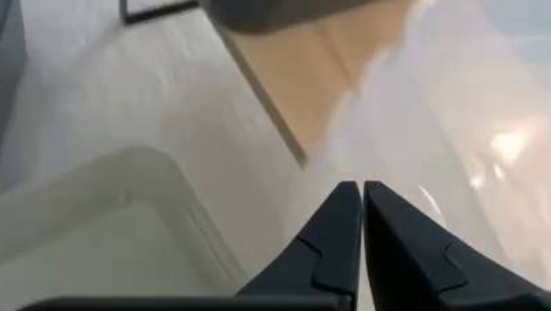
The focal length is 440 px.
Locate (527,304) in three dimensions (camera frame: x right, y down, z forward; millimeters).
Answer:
(23, 14, 40)

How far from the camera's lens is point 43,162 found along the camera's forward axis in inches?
13.30

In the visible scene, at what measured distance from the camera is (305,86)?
0.251 meters

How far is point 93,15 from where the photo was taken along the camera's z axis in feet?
1.296

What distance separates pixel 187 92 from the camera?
1.288 feet

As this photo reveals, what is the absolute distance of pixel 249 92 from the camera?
0.410 meters

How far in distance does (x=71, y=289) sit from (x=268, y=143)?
18.0 cm

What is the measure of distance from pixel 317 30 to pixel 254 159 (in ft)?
0.477

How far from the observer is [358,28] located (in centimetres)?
28.2

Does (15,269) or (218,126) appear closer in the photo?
(15,269)

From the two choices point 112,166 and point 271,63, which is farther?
point 112,166

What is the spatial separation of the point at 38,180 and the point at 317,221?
11.90 inches

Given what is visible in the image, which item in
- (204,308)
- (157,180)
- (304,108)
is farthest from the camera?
(157,180)

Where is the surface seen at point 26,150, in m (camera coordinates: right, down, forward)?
(-0.174, -0.005, 0.338)

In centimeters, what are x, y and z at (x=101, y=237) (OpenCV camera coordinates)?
(-11.9, 5.6, 32.8)

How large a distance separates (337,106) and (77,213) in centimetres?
20.1

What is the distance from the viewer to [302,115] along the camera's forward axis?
9.56 inches

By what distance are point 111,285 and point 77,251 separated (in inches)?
1.29

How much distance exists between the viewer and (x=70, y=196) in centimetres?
33.3

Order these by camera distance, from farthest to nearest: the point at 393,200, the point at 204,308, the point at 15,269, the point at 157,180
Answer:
the point at 157,180, the point at 15,269, the point at 393,200, the point at 204,308

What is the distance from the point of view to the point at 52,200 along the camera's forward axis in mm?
330

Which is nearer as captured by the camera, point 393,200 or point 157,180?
point 393,200

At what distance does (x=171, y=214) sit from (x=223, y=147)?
0.070 m
